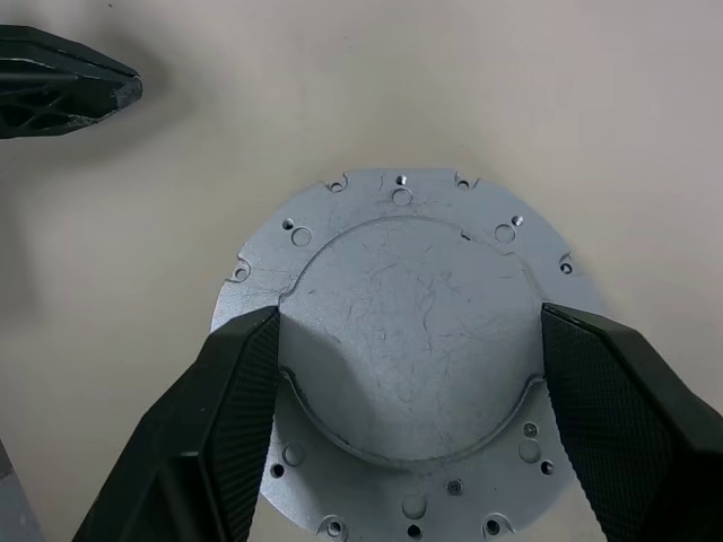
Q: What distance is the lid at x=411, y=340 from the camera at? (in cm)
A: 9.2 cm
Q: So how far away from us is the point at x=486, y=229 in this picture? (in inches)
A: 4.0 in
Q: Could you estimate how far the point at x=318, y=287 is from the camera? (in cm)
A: 9.7 cm
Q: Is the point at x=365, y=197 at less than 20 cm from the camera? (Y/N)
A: Y
